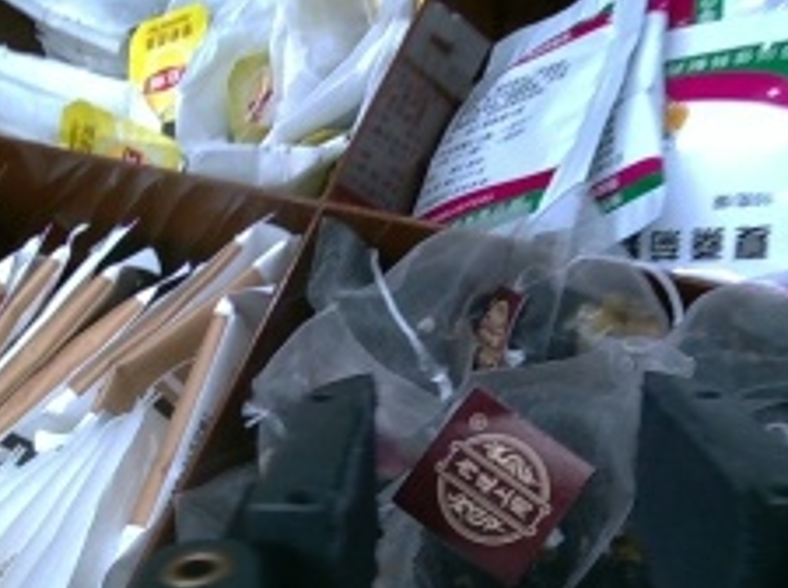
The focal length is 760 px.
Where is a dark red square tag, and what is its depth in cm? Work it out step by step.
Pixel: (495, 484)
Edges: (430, 442), (551, 527)
Span in pixels = sqrt((551 - 430)**2 + (527 - 442)**2) = 148 px
True span ~ 2.0 cm
Depth = focal length * true span / span in pixels = 760 * 2.0 / 148 = 10.3 cm
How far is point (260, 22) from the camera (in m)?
0.19
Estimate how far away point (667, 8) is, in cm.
18.7
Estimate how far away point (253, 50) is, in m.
0.19
